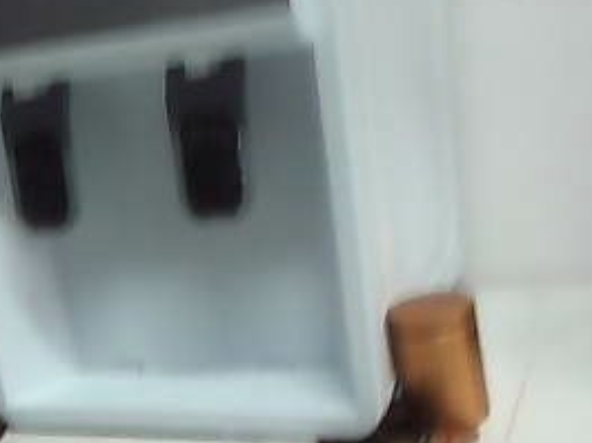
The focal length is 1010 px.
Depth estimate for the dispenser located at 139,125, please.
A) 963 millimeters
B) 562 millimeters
B) 562 millimeters
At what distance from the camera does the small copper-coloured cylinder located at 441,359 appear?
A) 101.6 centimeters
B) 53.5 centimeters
B) 53.5 centimeters
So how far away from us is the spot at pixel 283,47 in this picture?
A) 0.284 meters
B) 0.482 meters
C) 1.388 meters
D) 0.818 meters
B) 0.482 meters
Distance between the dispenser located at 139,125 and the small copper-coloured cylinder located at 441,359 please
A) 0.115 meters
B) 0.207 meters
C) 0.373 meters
B) 0.207 meters
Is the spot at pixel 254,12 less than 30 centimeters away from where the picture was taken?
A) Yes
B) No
B) No
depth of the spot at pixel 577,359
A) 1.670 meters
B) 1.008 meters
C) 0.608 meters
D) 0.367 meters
C) 0.608 meters
